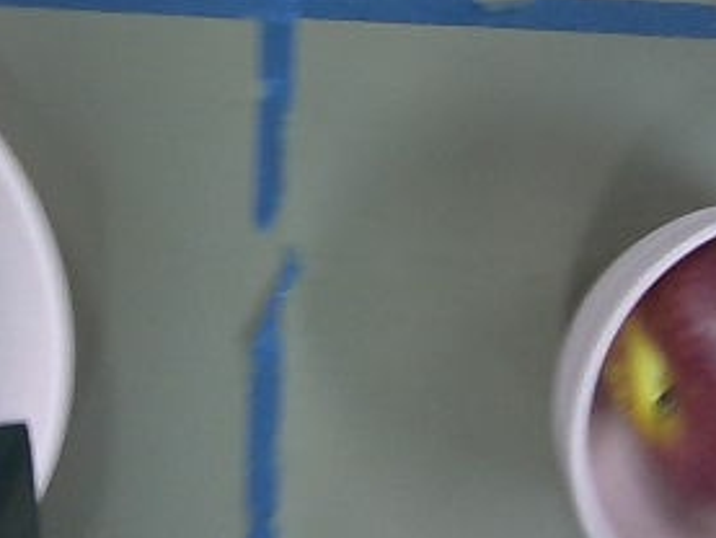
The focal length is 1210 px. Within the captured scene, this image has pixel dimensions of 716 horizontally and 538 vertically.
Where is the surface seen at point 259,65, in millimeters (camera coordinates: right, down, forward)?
(-26, -54, 320)

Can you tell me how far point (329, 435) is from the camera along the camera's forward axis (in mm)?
353

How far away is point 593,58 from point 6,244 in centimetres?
16.7

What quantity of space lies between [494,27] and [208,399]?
0.429 ft

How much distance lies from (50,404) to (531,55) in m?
0.159

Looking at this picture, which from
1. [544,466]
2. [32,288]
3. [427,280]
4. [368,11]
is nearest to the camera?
[32,288]

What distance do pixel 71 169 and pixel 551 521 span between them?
0.177m

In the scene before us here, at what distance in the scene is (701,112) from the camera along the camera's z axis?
34.8 centimetres

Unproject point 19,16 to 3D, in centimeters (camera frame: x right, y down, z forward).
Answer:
(-8.8, -6.5, 30.5)

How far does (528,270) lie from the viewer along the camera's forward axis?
35.1 centimetres

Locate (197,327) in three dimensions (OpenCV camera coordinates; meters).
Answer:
(-0.045, 0.016, 0.337)

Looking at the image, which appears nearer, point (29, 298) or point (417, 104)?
point (29, 298)

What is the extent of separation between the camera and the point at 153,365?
1.107 ft

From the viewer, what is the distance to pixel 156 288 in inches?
13.05

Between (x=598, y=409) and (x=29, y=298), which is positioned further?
(x=598, y=409)

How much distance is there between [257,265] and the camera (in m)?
0.335

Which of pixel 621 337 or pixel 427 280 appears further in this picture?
pixel 427 280

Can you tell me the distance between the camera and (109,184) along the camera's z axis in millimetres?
321

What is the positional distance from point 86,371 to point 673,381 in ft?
0.509

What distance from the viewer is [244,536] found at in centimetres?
35.6

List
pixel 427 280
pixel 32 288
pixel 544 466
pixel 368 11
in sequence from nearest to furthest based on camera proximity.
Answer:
pixel 32 288 < pixel 368 11 < pixel 427 280 < pixel 544 466

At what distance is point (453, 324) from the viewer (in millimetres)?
351

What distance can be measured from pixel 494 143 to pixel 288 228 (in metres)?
0.063
